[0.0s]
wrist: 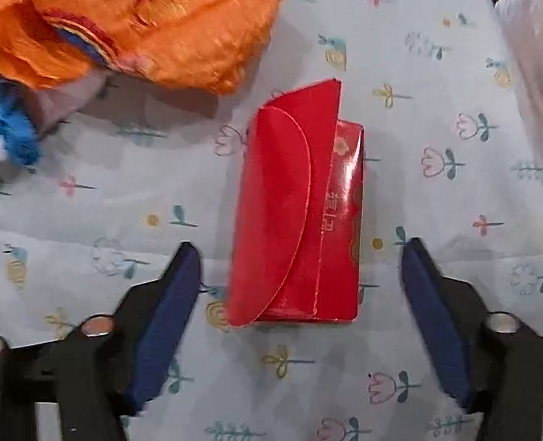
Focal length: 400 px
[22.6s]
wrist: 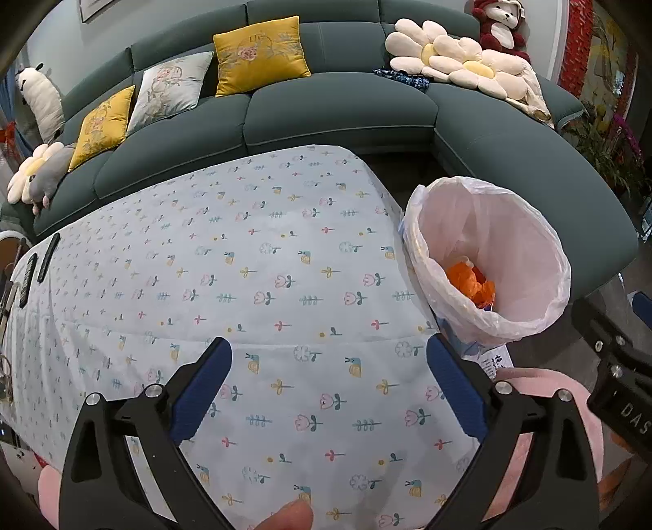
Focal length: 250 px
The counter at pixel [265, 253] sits 29.7 centimetres from the camera.
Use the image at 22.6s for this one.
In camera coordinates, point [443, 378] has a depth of 9.1 centimetres.
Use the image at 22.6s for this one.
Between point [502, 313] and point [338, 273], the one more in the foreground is point [338, 273].
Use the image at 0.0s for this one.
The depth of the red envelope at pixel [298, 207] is 13.9 centimetres.
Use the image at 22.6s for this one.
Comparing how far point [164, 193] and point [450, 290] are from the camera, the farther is point [164, 193].
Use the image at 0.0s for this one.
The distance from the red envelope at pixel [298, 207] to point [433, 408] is 11.3 centimetres.
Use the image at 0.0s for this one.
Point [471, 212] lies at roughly 17.4 centimetres from the camera.
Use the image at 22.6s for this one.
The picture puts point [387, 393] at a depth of 20.0 centimetres.
